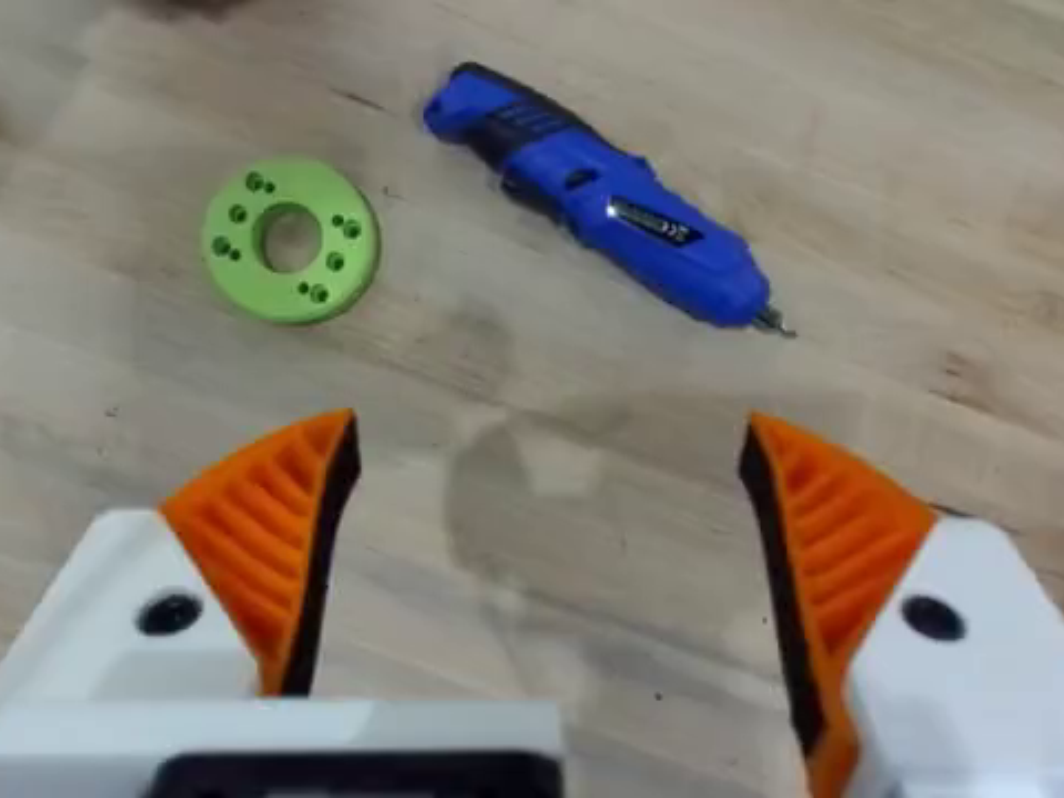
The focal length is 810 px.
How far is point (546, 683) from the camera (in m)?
0.44
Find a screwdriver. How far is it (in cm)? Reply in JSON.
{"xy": [601, 198], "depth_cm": 40.7}
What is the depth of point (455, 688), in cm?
43.6
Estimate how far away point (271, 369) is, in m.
0.44
